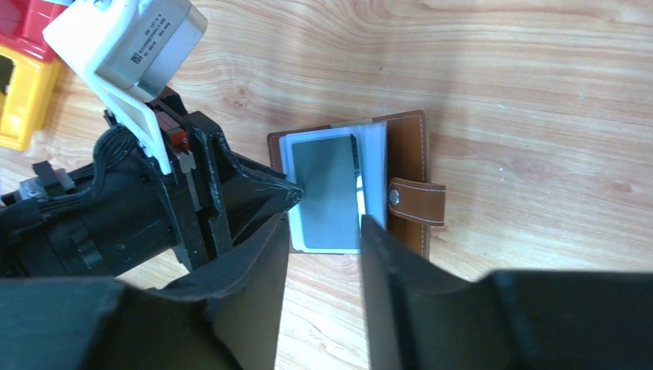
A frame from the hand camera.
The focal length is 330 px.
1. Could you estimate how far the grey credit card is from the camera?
The grey credit card sits about 0.249 m away.
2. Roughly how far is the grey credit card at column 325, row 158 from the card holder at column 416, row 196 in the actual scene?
Best guess: 0.081 m.
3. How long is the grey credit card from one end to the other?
It's 0.084 m long.
